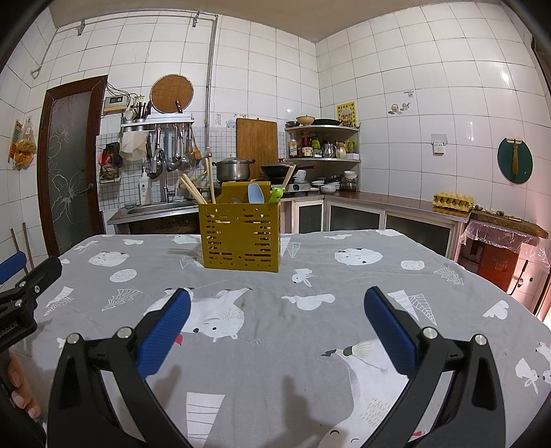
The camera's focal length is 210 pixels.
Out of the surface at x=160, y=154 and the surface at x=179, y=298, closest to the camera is the surface at x=179, y=298.
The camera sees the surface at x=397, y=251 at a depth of 45.8 cm.
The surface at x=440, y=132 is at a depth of 117.6 cm.
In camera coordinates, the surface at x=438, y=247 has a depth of 96.9 cm.
